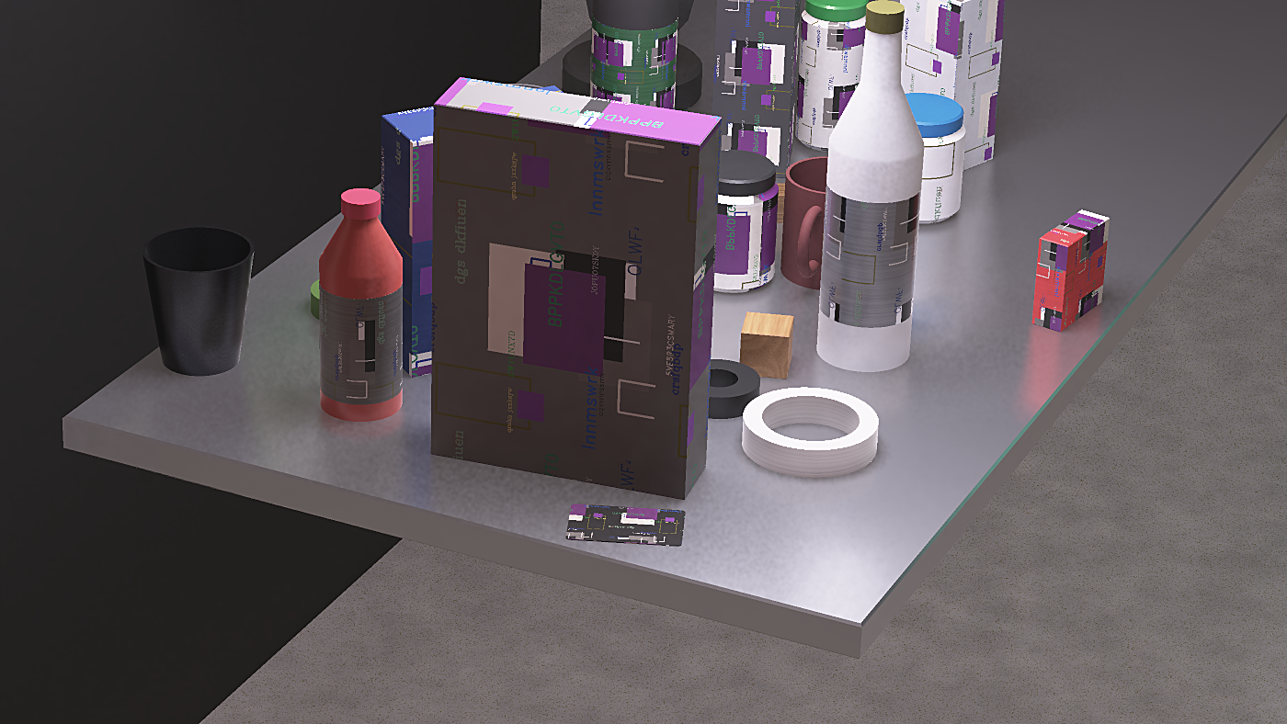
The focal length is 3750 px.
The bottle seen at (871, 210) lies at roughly two hundred ninety-seven centimetres from the camera.
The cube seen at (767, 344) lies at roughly three hundred centimetres from the camera.
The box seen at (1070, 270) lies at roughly three hundred nine centimetres from the camera.
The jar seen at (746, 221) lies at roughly three hundred twelve centimetres from the camera.
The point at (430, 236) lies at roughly two hundred ninety-five centimetres from the camera.
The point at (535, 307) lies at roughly two hundred eighty centimetres from the camera.
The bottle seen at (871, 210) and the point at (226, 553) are one hundred thirteen centimetres apart.
